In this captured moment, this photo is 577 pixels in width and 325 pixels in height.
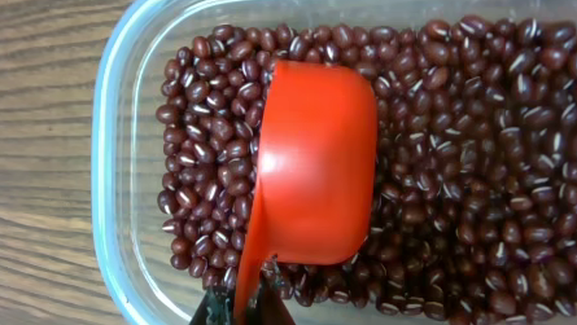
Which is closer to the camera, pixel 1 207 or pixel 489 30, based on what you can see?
pixel 489 30

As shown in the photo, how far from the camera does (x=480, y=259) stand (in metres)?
0.134

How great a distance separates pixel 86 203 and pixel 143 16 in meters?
0.126

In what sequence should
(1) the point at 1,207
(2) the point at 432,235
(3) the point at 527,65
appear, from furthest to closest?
(1) the point at 1,207 > (2) the point at 432,235 > (3) the point at 527,65

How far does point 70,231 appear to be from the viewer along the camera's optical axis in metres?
0.206

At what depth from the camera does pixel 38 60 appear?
20.4cm

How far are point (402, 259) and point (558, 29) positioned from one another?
8.1 cm

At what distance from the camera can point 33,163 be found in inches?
8.20

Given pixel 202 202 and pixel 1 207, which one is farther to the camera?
pixel 1 207

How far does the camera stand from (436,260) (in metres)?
0.142

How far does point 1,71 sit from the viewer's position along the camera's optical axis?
20.9 centimetres

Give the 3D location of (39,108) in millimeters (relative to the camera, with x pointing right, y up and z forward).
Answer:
(-128, 28, 206)

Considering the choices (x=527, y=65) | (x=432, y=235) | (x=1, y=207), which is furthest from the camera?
(x=1, y=207)

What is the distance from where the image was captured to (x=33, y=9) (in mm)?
203

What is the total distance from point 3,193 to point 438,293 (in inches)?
8.48

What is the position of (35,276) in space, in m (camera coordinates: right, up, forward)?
(-0.133, -0.060, 0.212)

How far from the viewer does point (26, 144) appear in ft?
0.684

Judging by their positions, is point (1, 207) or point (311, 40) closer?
point (311, 40)

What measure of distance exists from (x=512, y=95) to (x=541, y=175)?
2.5cm

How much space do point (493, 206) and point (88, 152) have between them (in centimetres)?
17.6

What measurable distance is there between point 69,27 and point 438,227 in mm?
190

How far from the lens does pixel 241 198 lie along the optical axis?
0.437 feet

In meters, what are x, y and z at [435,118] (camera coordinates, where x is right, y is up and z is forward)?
(0.046, 0.014, 0.138)
